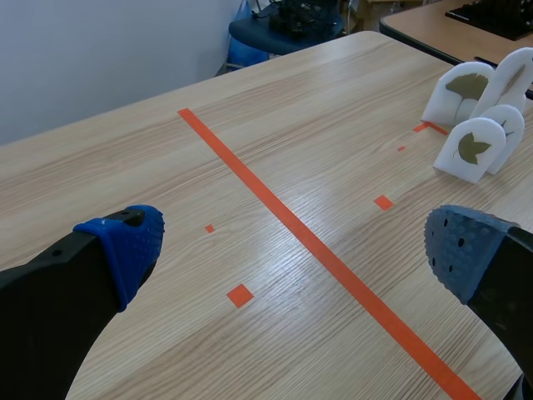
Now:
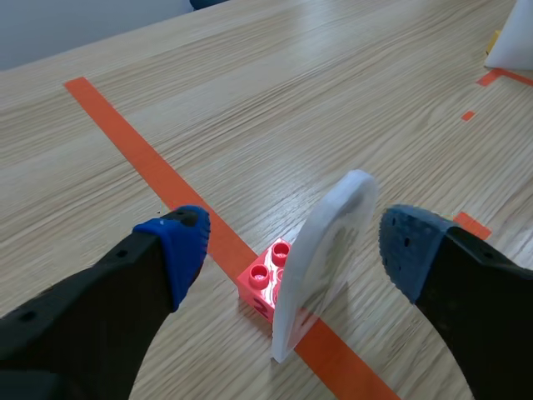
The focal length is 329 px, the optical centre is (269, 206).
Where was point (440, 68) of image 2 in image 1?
[394, 119]
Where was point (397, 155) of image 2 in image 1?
[358, 166]
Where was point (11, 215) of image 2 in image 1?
[169, 178]
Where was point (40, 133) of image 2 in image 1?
[172, 139]
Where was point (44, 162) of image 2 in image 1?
[178, 154]
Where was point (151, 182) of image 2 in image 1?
[233, 169]
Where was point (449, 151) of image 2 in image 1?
[385, 166]
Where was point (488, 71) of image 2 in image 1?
[422, 123]
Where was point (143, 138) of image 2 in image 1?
[227, 147]
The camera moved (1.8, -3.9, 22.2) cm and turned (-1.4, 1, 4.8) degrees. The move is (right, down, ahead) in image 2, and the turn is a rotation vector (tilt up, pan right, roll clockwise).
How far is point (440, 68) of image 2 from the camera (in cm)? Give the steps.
In image 1: (394, 119)
Lens distortion: small
With the camera's turn undone = (394, 119) rotated by (1.4, -1, -4.8) degrees = (380, 101)
Parallax in x = 380 - 440 = -60 px
Pixels from centre = 380 - 269 = 111 px
Depth = (focal length * move right - pixels from centre * move ahead) / parallax = (329 * 1.8 - 111 * 22.2) / (-60) = (592.2 - 2464.2) / (-60) = -1872 / (-60) = 31.2 cm
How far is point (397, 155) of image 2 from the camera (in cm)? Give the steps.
In image 1: (358, 166)
Lens distortion: small
With the camera's turn undone = (358, 166) rotated by (1.4, -1, -4.8) degrees = (348, 151)
Parallax in x = 348 - 397 = -49 px
Pixels from centre = 348 - 269 = 79 px
Depth = (focal length * move right - pixels from centre * move ahead) / parallax = (329 * 1.8 - 79 * 22.2) / (-49) = (592.2 - 1753.8) / (-49) = -1161.6 / (-49) = 23.7 cm
